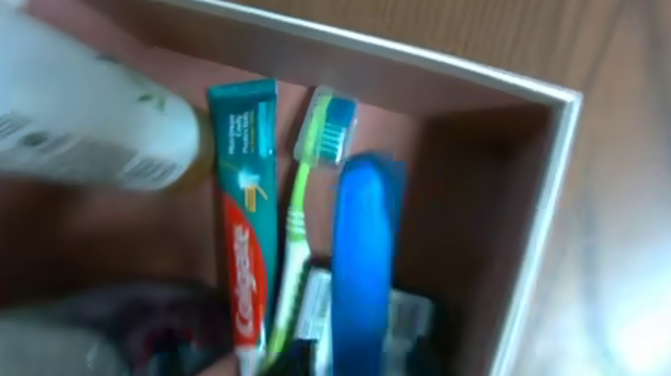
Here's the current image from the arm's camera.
(1) How far is the surface at x=631, y=366 from where the picture was taken? Measure in m. Leave out the unit.
Solution: 0.205
(2) Could you estimate how far the surface at x=108, y=302 is from the camera? Measure in m. Leave out the unit.
Solution: 0.184
(3) Who's farther from the camera here, the surface at x=510, y=309 or the surface at x=598, y=26?
Solution: surface at x=598, y=26
(4) How distant is the surface at x=631, y=366 from the surface at x=108, y=302? Measure in m. Leave out the unit.
Solution: 0.218
(5) The surface at x=419, y=72 — depth? Measure in m. Leave out the unit.
Solution: 0.147
(6) the depth at the surface at x=625, y=354? Measure in m. Leave out the unit.
Solution: 0.206
(7) Where along the depth axis is the surface at x=431, y=72, counting from the camera? Measure in m. Leave out the unit.
Solution: 0.143
